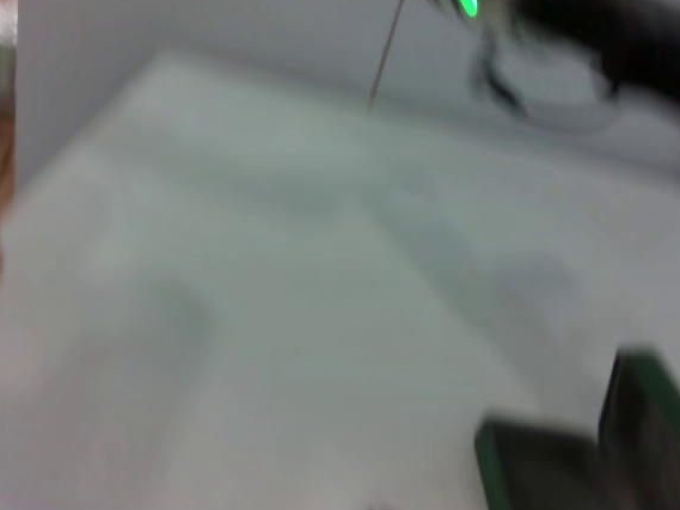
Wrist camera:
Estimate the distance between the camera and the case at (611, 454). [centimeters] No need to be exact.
37 centimeters
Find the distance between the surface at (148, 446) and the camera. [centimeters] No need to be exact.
34 centimeters
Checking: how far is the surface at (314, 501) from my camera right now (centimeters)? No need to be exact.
33 centimeters
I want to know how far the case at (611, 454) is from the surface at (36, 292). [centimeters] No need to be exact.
32 centimeters
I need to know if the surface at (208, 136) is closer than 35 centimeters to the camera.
No
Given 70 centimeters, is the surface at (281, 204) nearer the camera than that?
Yes
